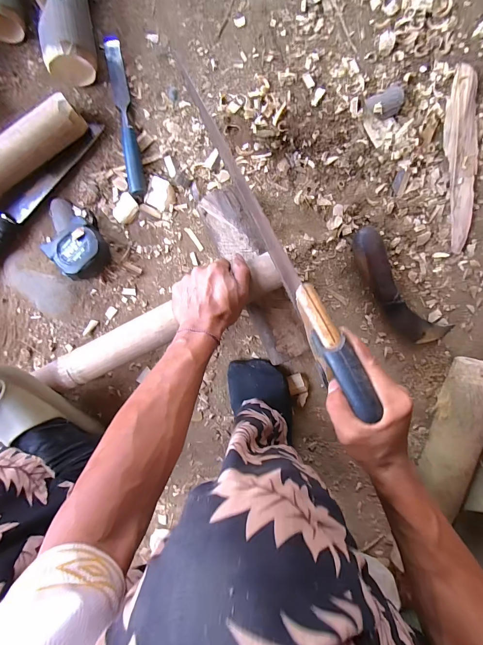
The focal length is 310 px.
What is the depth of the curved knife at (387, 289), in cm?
49.0
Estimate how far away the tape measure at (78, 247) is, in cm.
49.5
